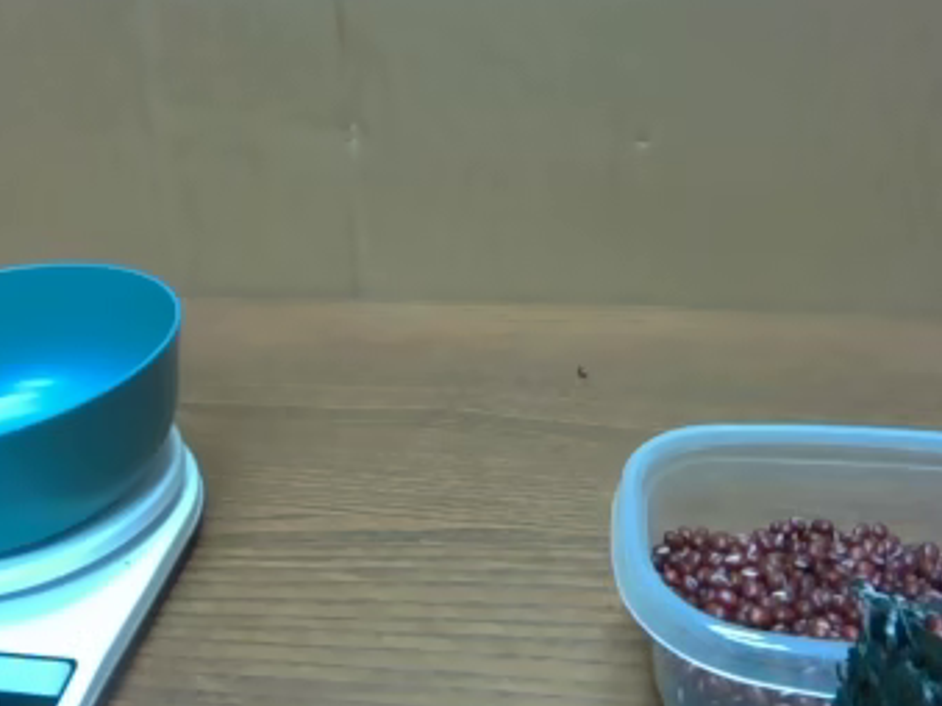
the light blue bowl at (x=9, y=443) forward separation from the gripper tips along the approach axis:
18.9 cm
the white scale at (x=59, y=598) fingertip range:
29.0 cm
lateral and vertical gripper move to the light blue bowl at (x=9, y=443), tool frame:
Left: 13.8 cm / down: 9.2 cm
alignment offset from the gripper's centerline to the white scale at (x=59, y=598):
Left: 13.6 cm / down: 16.5 cm
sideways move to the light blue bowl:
Left: 13.8 cm
